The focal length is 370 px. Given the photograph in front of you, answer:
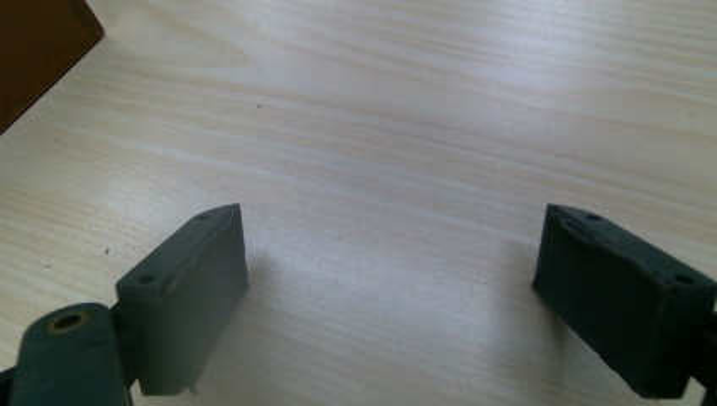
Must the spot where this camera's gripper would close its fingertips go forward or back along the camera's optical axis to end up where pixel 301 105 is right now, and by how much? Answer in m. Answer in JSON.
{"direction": "forward", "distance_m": 0.021}

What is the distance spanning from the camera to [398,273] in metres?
0.102

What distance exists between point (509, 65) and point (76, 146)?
161 mm

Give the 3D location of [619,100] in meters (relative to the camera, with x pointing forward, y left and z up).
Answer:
(0.134, -0.096, 0.037)

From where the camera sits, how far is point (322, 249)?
106 millimetres

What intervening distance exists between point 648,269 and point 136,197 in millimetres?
131

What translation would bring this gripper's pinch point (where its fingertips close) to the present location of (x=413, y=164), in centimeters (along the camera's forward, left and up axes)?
(0.8, -0.9, 1.9)

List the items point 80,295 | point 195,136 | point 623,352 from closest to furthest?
point 623,352 → point 80,295 → point 195,136

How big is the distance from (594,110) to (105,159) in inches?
6.75

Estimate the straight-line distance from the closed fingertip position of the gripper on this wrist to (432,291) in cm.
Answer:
2.5

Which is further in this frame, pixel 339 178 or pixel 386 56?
pixel 386 56

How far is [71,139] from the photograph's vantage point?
0.127 metres

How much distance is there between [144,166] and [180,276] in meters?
0.076

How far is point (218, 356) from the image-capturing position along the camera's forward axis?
3.66 inches

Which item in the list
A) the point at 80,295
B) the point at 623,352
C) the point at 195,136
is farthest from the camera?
the point at 195,136

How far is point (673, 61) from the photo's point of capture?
0.471 feet

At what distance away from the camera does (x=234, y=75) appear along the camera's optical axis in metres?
0.141

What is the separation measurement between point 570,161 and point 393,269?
71mm

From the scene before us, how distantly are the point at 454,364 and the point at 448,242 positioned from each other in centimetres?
3.3

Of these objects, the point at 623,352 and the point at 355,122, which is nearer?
the point at 623,352

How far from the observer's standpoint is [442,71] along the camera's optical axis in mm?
141

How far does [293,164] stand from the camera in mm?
121

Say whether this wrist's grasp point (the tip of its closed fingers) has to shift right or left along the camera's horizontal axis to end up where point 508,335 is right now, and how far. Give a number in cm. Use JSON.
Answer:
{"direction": "right", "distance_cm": 3.0}

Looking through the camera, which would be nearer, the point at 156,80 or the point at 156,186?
the point at 156,186

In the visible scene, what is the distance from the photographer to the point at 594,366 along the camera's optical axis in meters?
0.092

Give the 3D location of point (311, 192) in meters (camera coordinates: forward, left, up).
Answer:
(0.116, 0.014, 0.003)

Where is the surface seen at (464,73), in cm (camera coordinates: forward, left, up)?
(14.1, -4.1, 5.0)
